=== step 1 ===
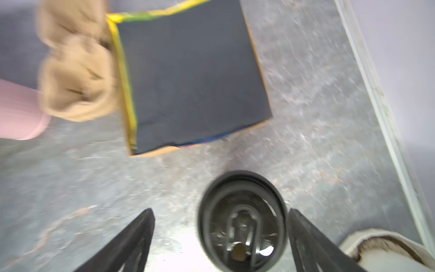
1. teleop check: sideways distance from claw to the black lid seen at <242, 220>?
Right: 0.022 m
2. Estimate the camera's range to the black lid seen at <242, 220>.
Approximately 0.137 m
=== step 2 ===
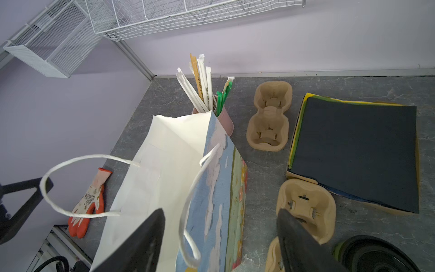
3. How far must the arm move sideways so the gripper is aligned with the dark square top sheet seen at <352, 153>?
Right: 0.285 m
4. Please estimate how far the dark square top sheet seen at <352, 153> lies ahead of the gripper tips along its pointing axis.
Approximately 0.204 m
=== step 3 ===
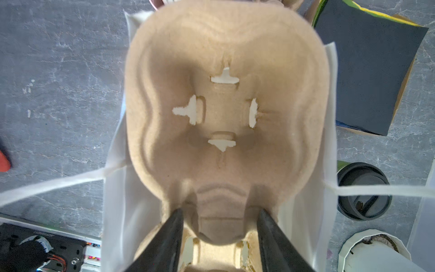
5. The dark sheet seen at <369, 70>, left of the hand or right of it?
Right
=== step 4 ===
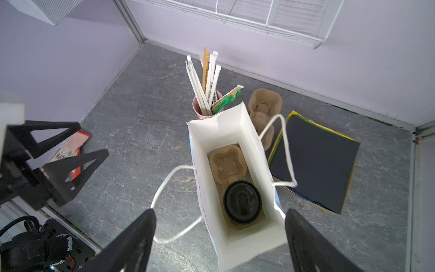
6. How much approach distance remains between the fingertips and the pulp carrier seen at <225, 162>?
Approximately 0.322 m
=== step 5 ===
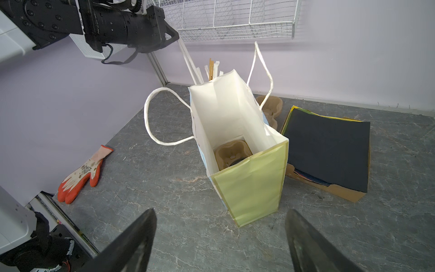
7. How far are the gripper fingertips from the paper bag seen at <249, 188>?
Approximately 0.161 m
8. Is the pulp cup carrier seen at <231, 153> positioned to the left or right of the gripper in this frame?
Right
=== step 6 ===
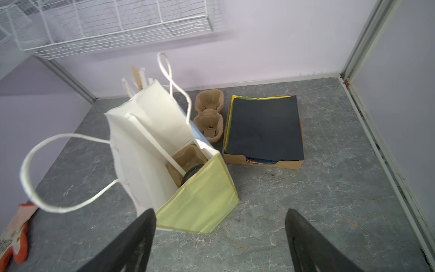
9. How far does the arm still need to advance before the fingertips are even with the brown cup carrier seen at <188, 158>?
Approximately 0.326 m
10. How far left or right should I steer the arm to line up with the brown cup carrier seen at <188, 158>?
Left: 0.093 m
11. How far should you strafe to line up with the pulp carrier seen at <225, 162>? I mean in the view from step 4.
Right: 0.021 m
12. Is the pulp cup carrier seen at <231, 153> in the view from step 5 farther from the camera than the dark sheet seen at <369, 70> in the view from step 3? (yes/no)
Yes
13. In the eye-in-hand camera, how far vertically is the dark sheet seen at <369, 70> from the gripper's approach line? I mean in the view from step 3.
Up: 0.052 m
